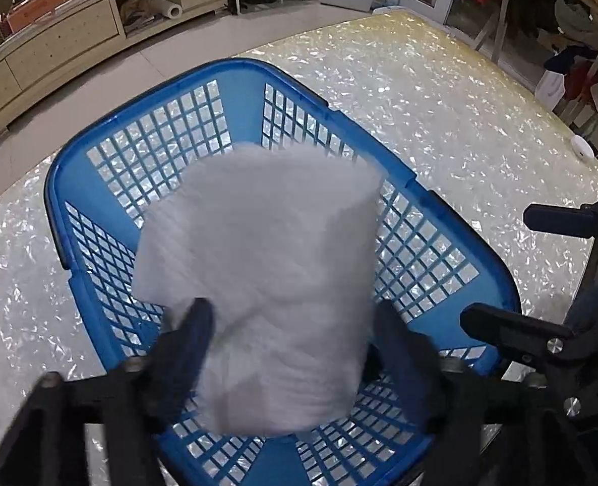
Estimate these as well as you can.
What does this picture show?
A piece of soft white material is in or just above a blue plastic basket, with black gripper parts in the foreground.
Distance of the spot at pixel (433, 115) from camera < 60 centimeters? Yes or no?
yes
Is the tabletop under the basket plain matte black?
No, the surface under the basket is pale and shiny with a mottled pattern.
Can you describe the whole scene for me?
A blue plastic basket with grid-like sides sits on a shiny, pale patterned surface, with a slightly blurred white cloth-like item in or over it. Dark gripper parts reach in from the bottom and right edges. Behind the table are a tiled floor, a light-coloured cabinet with drawers and some clutter.
whats closer to the camera the blue lattice basket near (95, 167) or the spot at pixel (165, 180)
It looks like the blue lattice basket near (95, 167) is nearer.
